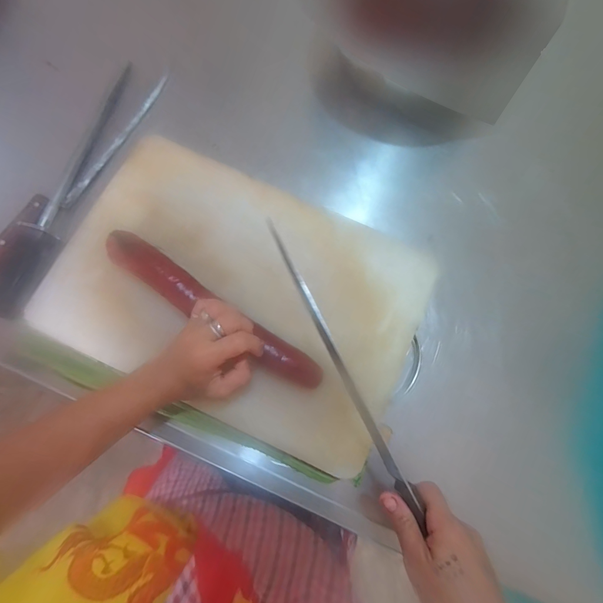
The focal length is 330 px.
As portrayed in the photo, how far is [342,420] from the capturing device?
1.287 ft

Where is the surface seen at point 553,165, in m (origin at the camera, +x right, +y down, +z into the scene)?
(0.380, -0.205, 0.504)

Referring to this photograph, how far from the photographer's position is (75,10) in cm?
52.9

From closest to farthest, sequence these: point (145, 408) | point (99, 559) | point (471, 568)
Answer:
1. point (99, 559)
2. point (471, 568)
3. point (145, 408)

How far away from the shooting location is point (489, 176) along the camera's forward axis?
1.702ft

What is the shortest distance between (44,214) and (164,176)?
0.170 m

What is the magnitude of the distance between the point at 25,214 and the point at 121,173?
0.497 ft

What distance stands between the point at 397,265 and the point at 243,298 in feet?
0.667

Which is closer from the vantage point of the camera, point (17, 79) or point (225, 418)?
point (225, 418)

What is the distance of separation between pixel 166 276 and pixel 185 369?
117 millimetres

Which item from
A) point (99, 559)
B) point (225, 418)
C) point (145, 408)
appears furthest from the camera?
point (225, 418)

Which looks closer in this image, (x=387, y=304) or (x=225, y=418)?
(x=225, y=418)

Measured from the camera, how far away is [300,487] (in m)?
0.421

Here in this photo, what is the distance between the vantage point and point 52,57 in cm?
52.3

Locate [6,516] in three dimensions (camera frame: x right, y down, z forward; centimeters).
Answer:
(-24.7, 18.0, 28.0)

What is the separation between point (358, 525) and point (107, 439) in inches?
11.59

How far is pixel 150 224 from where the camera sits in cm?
43.6

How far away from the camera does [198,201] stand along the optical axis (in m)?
0.443

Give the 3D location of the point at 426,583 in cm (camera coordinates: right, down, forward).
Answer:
(9.9, 22.2, 26.4)

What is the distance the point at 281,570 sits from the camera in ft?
0.843

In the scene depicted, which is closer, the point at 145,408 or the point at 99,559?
the point at 99,559

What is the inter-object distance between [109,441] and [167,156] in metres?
0.354

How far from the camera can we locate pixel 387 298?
425 millimetres
